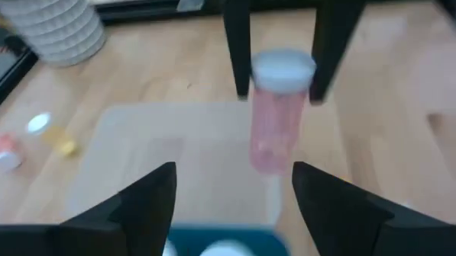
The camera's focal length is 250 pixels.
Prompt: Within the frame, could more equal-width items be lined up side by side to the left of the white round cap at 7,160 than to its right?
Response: No

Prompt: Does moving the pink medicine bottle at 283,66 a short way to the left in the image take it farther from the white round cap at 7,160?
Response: No

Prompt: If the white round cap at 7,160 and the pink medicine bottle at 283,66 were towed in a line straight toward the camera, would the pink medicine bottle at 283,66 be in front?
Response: Yes

